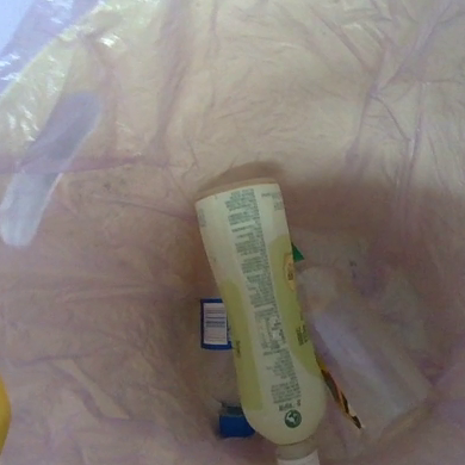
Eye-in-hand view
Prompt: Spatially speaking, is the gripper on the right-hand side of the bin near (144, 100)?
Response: Yes.

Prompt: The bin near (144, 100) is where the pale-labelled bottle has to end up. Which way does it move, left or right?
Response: Left.

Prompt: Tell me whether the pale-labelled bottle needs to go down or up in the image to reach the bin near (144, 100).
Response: Up.

